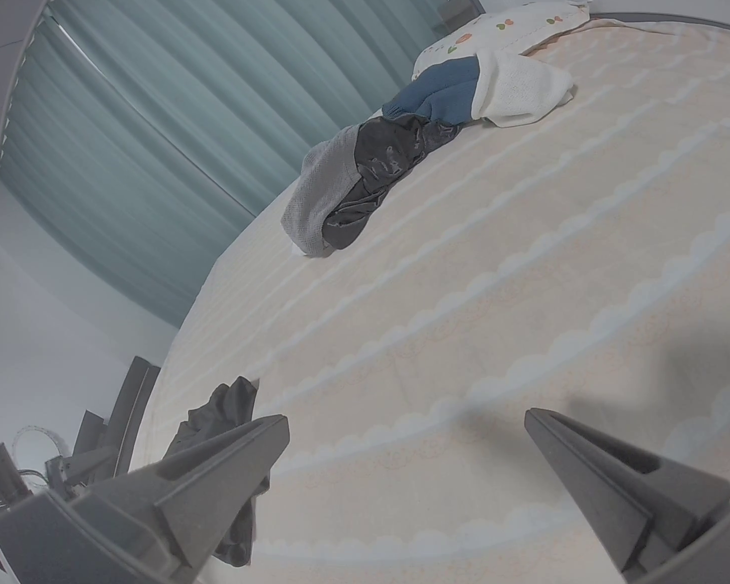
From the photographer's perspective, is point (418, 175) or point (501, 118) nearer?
point (501, 118)

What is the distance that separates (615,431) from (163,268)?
99.46 inches

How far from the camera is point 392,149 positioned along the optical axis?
0.372m

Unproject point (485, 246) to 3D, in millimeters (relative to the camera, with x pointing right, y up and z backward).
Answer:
(100, 38, -201)

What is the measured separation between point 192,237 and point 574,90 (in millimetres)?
2142

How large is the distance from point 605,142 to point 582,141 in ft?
0.079

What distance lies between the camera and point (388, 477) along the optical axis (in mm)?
149

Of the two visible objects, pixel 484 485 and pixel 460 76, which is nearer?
pixel 484 485

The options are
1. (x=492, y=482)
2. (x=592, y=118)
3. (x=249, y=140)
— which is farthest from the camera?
(x=249, y=140)

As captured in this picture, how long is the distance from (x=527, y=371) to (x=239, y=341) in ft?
1.543

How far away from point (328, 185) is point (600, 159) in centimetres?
33.8

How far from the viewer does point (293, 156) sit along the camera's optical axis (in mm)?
1423

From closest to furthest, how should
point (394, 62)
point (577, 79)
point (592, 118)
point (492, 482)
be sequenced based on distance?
point (492, 482), point (592, 118), point (577, 79), point (394, 62)

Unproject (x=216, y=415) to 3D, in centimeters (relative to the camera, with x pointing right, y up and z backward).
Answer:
(-21.6, -17.4, -33.2)

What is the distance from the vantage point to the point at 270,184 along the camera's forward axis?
1.528 metres

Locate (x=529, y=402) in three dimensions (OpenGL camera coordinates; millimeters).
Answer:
(88, -61, -118)

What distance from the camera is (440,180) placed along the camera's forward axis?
311 mm

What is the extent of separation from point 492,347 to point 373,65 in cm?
155.1

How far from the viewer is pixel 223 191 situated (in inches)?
60.09

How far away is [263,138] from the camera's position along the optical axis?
4.373 feet

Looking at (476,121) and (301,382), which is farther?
(476,121)

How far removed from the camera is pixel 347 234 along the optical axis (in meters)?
0.369

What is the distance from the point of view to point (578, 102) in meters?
0.208
